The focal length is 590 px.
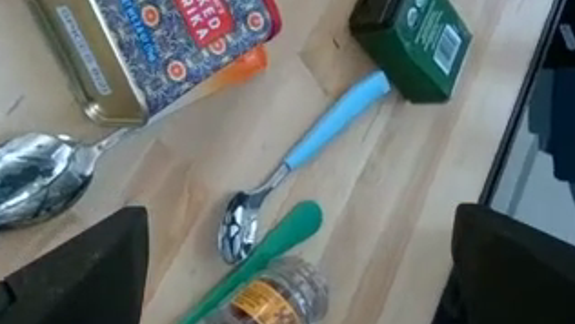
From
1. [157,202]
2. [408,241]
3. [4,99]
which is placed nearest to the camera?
[4,99]

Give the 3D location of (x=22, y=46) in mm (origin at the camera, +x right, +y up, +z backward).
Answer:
(-102, 44, -218)

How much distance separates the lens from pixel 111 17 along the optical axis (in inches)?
7.66

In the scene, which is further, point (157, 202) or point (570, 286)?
point (157, 202)

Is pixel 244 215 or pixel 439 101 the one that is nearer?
pixel 244 215

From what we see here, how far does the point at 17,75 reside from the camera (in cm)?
21.8

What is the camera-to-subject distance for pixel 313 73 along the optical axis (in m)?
0.34

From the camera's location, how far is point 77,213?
0.24m

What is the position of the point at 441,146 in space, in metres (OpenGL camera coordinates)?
(0.112, 0.012, -0.441)

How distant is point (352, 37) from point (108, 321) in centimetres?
29.9

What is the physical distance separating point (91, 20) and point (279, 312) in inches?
6.13

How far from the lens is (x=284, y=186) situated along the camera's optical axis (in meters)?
0.33

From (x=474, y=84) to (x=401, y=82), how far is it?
115 mm

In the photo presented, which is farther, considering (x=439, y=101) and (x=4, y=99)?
(x=439, y=101)

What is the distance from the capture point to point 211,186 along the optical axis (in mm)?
290

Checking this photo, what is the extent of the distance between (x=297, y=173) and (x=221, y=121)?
6.3 centimetres

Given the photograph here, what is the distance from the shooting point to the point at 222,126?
0.29 metres

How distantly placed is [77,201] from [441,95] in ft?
0.81

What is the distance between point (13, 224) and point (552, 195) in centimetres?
280.5

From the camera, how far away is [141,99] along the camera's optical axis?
20.5 cm

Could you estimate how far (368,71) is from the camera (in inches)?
14.70

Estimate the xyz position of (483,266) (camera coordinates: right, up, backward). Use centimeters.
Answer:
(3.1, -1.7, -9.8)

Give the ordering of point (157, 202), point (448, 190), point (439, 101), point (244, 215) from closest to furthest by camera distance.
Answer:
point (157, 202)
point (244, 215)
point (439, 101)
point (448, 190)
